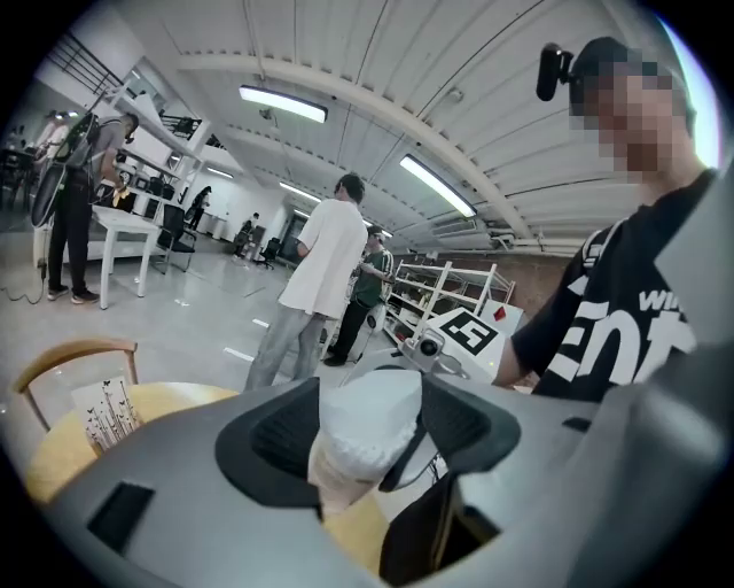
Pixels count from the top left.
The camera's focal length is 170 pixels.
I want to know how far the point at (459, 188) is from the camera. around 2.20 m
Tell me how far it is between the point at (314, 190) and the point at (459, 188). around 3.73 m
What's the spatial distance between the point at (384, 201) and the point at (457, 244)? around 1.86 m
Please estimate how far the point at (418, 314) lies from the point at (258, 307). around 2.99 m
Out of the point at (258, 307) and the point at (314, 190), which one is the farther away? the point at (314, 190)
